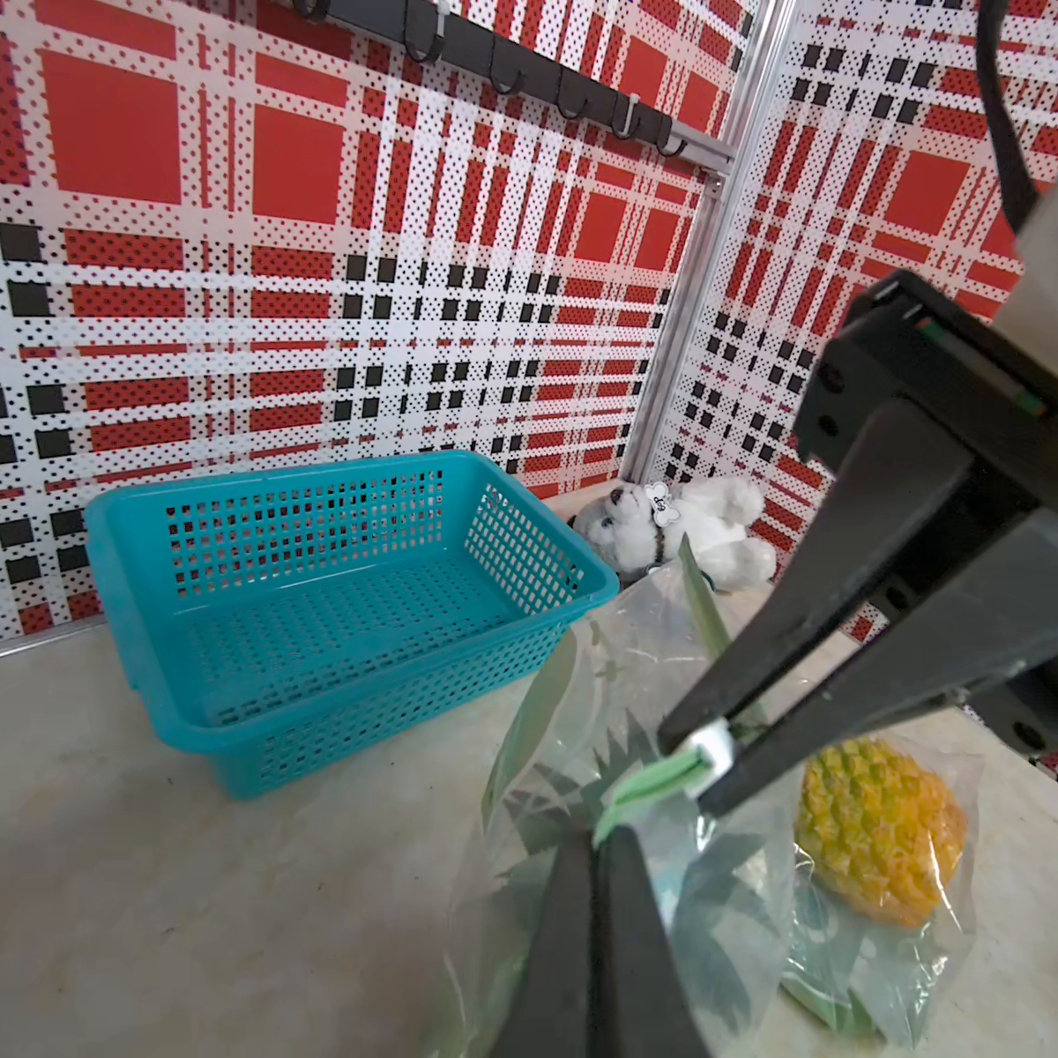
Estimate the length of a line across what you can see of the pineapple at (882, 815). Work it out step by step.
True size ≈ 10.5 cm
Edge pixels: (838, 893), (914, 762)
Size in the image = √((914 − 838)² + (893 − 762)²) = 151 px
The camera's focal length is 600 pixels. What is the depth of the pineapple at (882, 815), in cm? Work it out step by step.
Depth = focal length × true size / size in the image = 600 × 10.5 / 151 = 41.7 cm
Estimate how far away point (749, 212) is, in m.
0.82
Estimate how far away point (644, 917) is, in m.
0.07
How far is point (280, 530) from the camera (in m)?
0.55
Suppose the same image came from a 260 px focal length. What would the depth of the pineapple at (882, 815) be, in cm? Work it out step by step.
Depth = focal length × true size / size in the image = 260 × 10.5 / 151 = 18.1 cm
